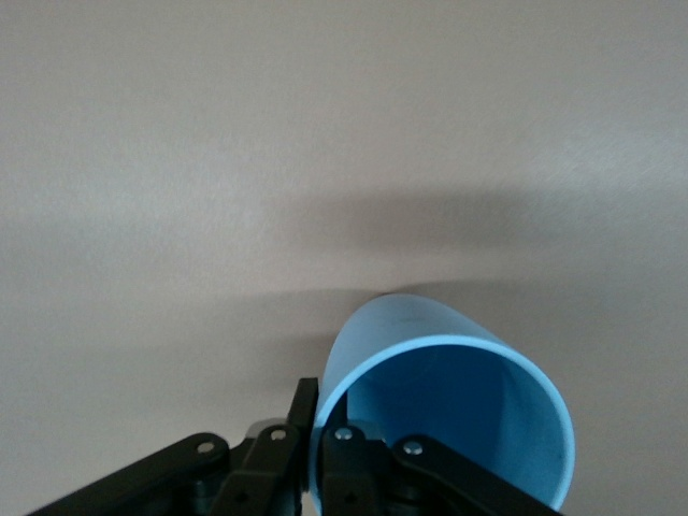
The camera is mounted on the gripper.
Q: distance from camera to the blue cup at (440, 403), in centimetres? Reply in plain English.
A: The blue cup at (440, 403) has a depth from the camera of 20.3 cm.
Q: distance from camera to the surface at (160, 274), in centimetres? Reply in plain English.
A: The surface at (160, 274) has a depth from the camera of 21.9 cm.
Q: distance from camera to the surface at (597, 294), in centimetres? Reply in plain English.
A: The surface at (597, 294) has a depth from the camera of 22.3 cm.
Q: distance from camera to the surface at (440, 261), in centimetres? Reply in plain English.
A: The surface at (440, 261) has a depth from the camera of 22.0 cm.
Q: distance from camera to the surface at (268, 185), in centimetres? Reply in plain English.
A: The surface at (268, 185) has a depth from the camera of 21.4 cm.
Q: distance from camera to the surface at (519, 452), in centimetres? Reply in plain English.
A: The surface at (519, 452) has a depth from the camera of 14.9 cm.
